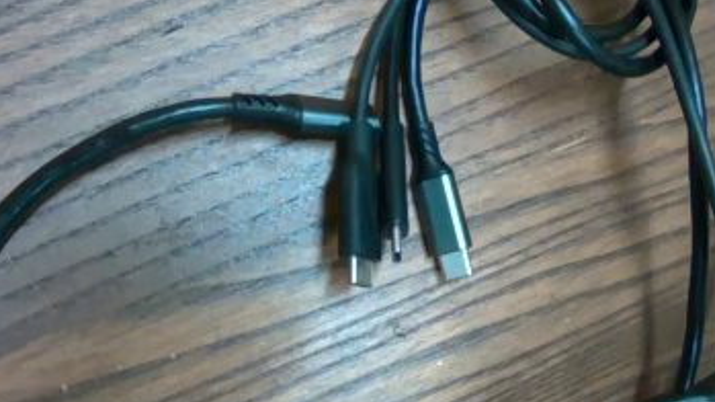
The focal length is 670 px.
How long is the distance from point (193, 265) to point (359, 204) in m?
0.04

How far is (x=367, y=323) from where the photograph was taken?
0.18 meters

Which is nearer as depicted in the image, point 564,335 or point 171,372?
point 171,372

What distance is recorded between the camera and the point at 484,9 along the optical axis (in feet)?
0.64

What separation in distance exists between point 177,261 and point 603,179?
0.12 meters

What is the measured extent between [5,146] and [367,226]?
8.5cm

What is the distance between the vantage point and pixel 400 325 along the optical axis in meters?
0.18

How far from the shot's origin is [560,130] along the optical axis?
0.643ft

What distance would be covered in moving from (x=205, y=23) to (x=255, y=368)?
88 mm

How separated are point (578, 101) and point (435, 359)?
0.09 m

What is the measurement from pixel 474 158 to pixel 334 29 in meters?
0.05

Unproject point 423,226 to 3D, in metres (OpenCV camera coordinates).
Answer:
(0.018, 0.007, 0.183)

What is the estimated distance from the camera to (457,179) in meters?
0.19

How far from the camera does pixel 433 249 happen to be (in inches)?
7.12

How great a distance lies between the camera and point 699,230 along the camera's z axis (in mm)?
197

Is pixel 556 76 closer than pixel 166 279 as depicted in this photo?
No

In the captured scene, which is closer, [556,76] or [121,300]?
[121,300]

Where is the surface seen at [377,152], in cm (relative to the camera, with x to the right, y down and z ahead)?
(0.6, -1.2, 17.1)

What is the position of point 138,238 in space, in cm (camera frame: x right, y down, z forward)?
(-5.2, 1.0, 17.0)

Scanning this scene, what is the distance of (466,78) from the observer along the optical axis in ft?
0.63

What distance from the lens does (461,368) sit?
18.1 cm
